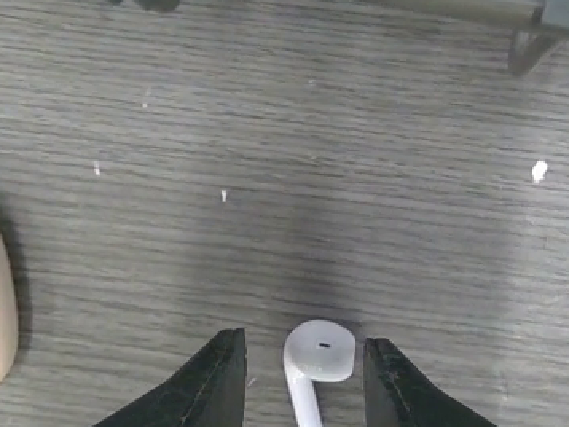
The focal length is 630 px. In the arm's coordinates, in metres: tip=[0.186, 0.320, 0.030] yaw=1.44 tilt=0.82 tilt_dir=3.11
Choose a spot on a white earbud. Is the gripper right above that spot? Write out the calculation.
White earbud: at (319, 352)
Where the gripper would land: (304, 351)
Gap right in the picture ~ 0.004 m
Gap up in the picture ~ 0.000 m
Picture right, in the arm's axes = (cos(yaw), sin(yaw)) = (cos(1.44), sin(1.44)) = (0.130, 0.991)
Picture up, in the arm's axes = (-sin(yaw), cos(yaw)) = (-0.991, 0.130)
Move = gap right * picture right + gap up * picture up = 0.004 * (0.130, 0.991) + 0.000 * (-0.991, 0.130) = (0.001, 0.004) m
Target = tip + move = (0.186, 0.320) + (0.001, 0.004) = (0.187, 0.324) m
Length of the move = sqrt(0.001**2 + 0.004**2) = 0.004 m
Lined up (within 0.02 m)? 0.004 < 0.02, so yes
